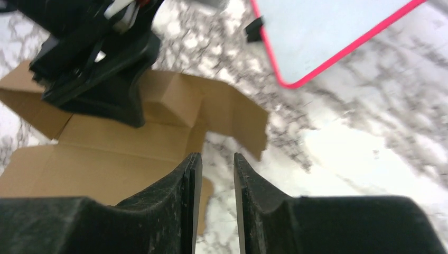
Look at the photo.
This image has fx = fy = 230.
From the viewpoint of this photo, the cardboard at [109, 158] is 0.288 m away.
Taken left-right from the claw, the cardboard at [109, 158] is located 0.141 m left.
